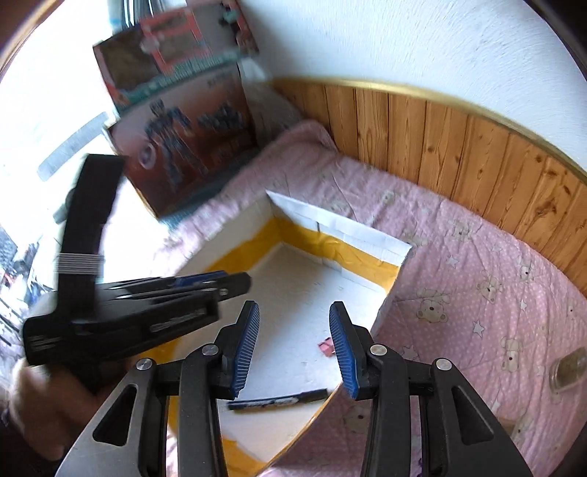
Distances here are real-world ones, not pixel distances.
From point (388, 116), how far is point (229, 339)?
1.736ft

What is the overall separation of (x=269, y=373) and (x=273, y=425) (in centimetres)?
7.6

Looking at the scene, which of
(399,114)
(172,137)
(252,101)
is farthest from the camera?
(252,101)

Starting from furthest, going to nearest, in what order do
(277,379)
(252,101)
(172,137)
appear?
(252,101) → (172,137) → (277,379)

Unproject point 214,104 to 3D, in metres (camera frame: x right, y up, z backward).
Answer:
(-0.235, 0.430, -0.546)

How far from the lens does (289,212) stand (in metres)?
0.329

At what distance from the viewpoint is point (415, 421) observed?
0.620 ft

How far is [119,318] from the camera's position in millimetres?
69

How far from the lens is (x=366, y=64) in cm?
35.4

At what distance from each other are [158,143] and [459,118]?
2.321ft

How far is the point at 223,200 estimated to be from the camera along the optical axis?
55.8cm

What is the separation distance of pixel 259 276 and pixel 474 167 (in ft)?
1.563

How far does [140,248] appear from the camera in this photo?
516mm

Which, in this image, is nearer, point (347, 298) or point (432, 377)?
point (432, 377)

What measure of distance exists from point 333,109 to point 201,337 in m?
0.600

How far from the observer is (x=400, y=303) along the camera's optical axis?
30.4cm

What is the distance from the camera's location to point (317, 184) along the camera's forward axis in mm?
527

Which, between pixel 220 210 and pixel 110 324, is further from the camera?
pixel 220 210

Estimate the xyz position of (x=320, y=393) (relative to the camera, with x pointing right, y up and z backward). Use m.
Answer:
(0.033, -0.178, -0.237)

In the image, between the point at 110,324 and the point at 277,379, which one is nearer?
the point at 110,324

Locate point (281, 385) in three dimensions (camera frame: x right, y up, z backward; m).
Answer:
(-0.015, -0.180, -0.259)

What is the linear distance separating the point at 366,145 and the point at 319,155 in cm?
13.7

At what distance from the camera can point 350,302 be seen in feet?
1.054
